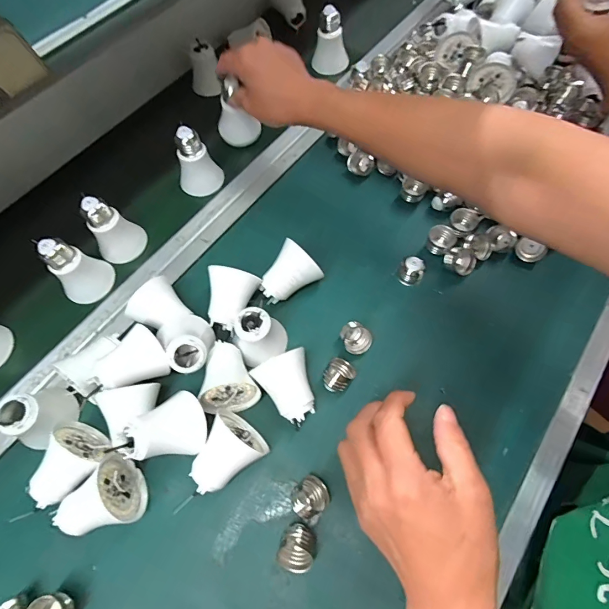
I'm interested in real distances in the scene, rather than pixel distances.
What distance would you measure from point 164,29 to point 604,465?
714mm

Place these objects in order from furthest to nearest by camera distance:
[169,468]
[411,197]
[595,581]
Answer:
[411,197] → [169,468] → [595,581]

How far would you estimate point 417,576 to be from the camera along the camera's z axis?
0.695 ft

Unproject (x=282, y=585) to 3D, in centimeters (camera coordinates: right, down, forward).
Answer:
(-1.7, 21.3, 28.5)

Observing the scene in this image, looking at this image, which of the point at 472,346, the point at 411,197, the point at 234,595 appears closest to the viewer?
the point at 234,595

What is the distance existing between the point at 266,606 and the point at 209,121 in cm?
57.9

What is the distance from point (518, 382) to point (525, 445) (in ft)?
0.178

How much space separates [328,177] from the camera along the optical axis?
45.2cm

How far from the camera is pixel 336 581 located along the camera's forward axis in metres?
0.285

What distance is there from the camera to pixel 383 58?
1.569ft

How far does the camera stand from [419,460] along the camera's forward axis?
22.8cm

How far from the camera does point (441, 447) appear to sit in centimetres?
23.7

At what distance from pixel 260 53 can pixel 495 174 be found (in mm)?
245

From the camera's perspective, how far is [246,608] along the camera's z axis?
0.920 ft

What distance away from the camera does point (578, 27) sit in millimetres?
381

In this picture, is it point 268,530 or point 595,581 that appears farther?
point 268,530

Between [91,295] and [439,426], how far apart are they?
359 mm

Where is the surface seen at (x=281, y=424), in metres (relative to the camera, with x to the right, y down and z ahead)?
(-0.021, 0.107, 0.335)

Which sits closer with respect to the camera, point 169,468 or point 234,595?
point 234,595

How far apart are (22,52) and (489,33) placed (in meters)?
0.544

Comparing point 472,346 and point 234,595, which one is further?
point 472,346

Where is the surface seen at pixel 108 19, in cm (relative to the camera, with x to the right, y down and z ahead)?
(-32.8, -47.6, 62.7)

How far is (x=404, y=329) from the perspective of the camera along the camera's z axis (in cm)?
37.5
